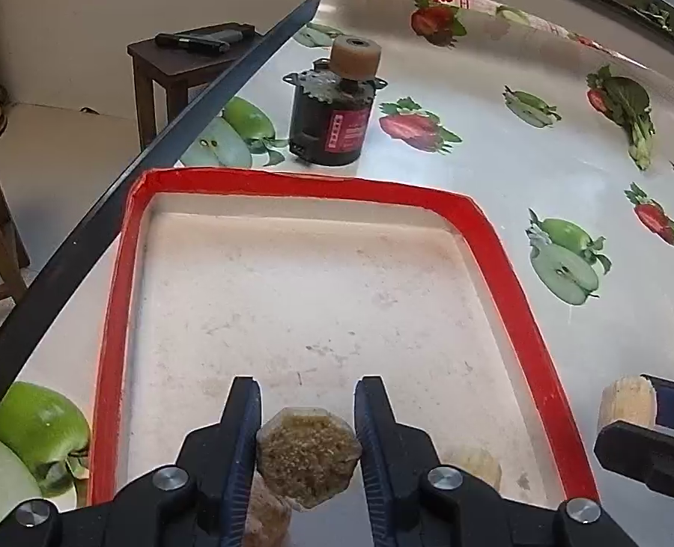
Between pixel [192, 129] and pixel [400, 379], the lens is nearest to pixel [400, 379].
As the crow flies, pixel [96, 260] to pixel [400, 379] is 16.8cm.
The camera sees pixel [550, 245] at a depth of 32.2cm.
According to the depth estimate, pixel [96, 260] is 22.0cm from the camera.
